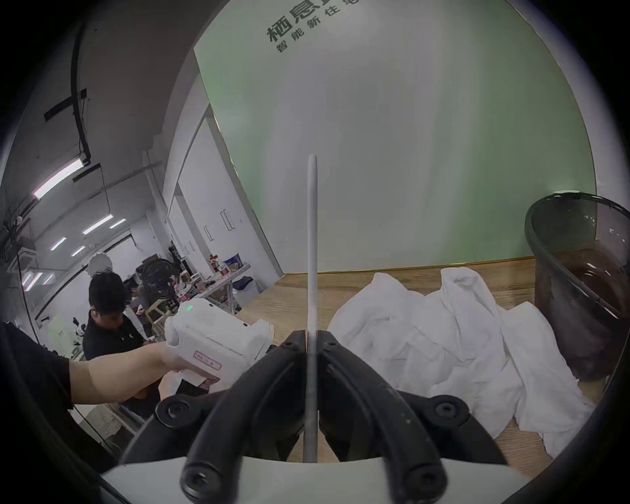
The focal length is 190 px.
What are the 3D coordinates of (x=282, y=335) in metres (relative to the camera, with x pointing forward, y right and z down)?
(0.436, -0.082, 0.208)

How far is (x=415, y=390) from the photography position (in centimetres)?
17.8

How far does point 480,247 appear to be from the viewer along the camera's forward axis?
0.323 m

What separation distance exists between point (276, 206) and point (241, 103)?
1.389 ft

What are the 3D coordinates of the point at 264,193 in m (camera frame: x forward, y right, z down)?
(0.652, -0.186, -0.218)

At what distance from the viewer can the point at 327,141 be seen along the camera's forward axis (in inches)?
16.96

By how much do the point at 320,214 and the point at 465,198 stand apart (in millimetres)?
397

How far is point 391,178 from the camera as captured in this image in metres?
0.390

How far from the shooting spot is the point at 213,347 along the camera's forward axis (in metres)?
0.181

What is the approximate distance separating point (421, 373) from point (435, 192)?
1.159ft

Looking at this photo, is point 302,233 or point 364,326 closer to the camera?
point 364,326

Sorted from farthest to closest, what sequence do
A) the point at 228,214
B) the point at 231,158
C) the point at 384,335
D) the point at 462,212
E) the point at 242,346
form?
the point at 228,214, the point at 231,158, the point at 462,212, the point at 384,335, the point at 242,346

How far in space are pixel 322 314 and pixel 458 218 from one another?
15.81 inches

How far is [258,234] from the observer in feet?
6.200

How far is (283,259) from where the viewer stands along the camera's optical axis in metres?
0.771

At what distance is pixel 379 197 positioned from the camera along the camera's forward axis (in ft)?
1.410

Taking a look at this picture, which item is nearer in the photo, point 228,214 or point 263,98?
point 263,98

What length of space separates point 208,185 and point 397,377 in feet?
8.297

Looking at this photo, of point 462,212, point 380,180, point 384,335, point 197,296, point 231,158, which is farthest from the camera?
point 197,296

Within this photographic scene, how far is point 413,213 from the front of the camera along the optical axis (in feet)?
1.299

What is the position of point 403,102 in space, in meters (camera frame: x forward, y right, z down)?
(0.282, 0.188, -0.318)

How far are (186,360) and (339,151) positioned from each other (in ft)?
1.736

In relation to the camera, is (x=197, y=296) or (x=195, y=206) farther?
(x=195, y=206)
